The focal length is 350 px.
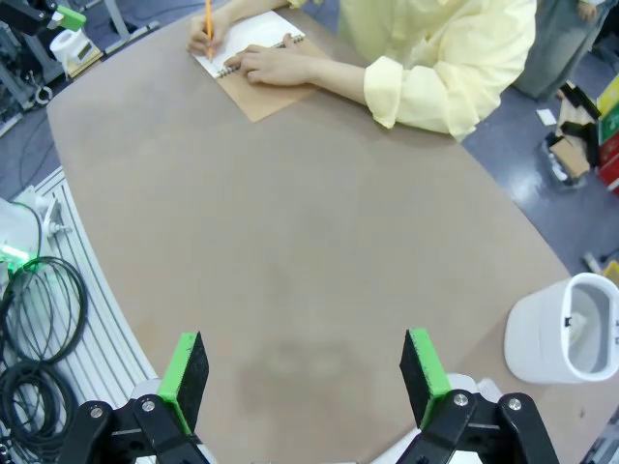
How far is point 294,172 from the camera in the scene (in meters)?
0.526

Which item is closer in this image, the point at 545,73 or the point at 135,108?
the point at 135,108

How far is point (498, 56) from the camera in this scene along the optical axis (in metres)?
0.456

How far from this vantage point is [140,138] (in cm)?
54.7

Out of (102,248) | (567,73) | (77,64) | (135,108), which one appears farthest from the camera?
(567,73)

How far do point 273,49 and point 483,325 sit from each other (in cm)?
57.0

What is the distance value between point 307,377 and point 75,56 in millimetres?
1830

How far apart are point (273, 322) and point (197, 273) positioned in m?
0.125

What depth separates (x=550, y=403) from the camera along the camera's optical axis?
16.05 inches

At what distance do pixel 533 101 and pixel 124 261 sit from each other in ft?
7.657

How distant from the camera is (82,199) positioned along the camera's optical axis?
1.660 ft

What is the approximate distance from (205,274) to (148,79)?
0.427 m

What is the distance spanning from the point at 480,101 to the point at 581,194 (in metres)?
1.659

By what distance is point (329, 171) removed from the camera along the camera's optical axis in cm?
52.7

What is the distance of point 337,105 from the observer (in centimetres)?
57.3

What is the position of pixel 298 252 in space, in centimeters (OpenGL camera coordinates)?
(-1.7, -1.6, -48.3)

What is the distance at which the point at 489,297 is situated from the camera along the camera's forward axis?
0.465 m

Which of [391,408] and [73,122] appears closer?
[391,408]

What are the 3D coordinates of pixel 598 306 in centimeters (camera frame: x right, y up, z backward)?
(40.6, -9.3, -37.2)

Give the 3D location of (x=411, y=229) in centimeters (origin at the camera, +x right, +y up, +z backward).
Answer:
(14.6, 1.6, -49.8)

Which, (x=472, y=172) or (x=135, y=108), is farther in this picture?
(x=135, y=108)

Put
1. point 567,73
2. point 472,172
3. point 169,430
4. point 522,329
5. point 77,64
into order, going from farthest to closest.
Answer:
point 567,73, point 77,64, point 472,172, point 522,329, point 169,430

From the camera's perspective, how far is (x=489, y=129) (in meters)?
1.689
